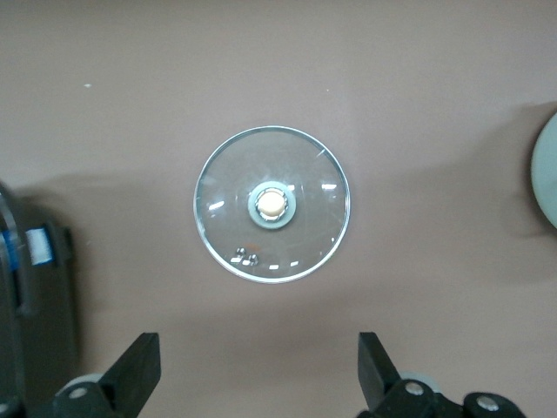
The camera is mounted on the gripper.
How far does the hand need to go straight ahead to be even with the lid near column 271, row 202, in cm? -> Roughly 31.6 cm.
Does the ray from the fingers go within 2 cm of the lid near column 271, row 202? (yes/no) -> No.
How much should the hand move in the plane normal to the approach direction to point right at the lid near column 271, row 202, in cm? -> Left by 0.3 cm and up by 4.9 cm.
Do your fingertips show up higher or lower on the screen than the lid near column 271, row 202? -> Lower.
